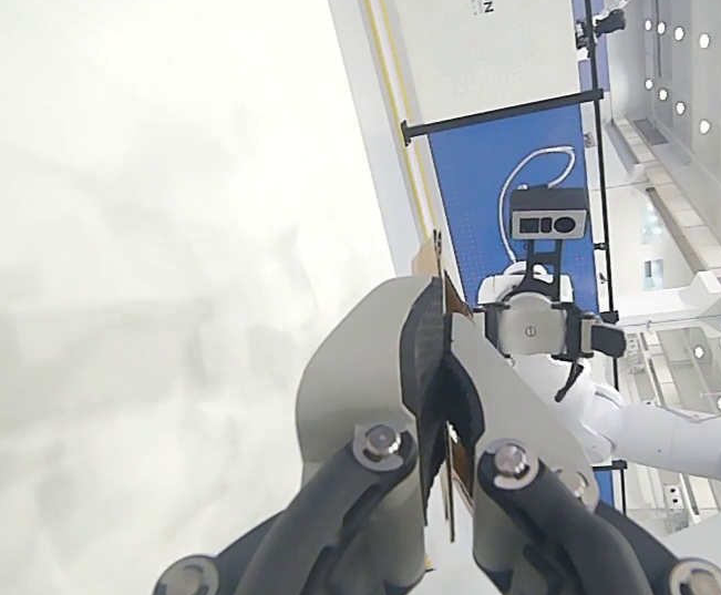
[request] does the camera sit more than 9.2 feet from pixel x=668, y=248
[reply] yes
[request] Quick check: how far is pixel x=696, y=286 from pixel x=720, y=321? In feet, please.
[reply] A string stretched from pixel x=696, y=286 to pixel x=720, y=321 would measure 1.7 feet.
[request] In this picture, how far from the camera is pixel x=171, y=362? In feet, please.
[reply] Seen from the camera, pixel x=171, y=362 lies at a depth of 1.3 feet.
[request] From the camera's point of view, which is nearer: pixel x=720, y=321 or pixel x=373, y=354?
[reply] In the depth comparison of pixel x=720, y=321 and pixel x=373, y=354, the closer one is pixel x=373, y=354.
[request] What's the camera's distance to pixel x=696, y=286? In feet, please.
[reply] From where the picture was taken, pixel x=696, y=286 is about 19.5 feet away.
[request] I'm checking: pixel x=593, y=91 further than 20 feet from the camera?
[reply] no
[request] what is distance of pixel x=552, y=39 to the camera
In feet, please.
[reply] Measured from the camera, pixel x=552, y=39 is 9.2 feet away.
